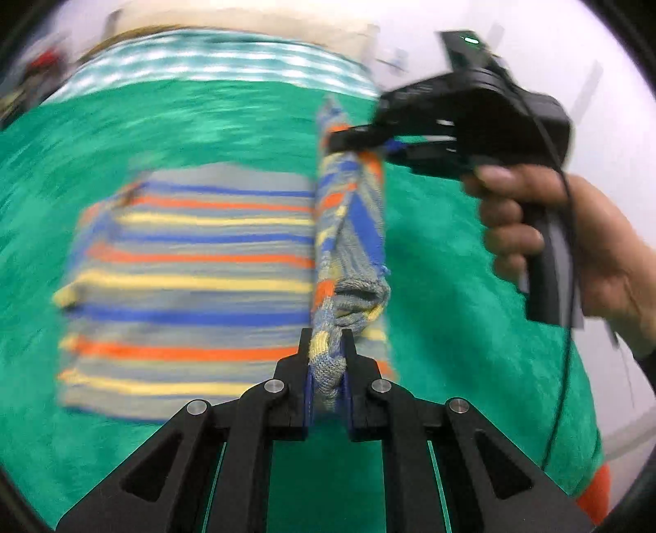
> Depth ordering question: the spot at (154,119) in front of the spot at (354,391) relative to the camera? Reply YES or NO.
NO.
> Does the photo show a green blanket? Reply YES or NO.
YES.
